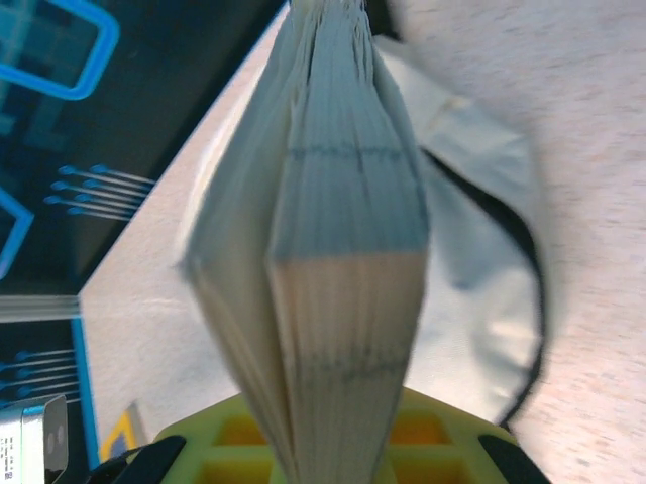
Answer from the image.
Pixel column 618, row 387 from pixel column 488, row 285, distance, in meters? roughly 0.110 m
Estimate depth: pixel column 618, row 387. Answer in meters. roughly 0.246 m
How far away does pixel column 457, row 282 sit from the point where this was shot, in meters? roughly 0.243 m
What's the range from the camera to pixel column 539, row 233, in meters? roughly 0.284 m
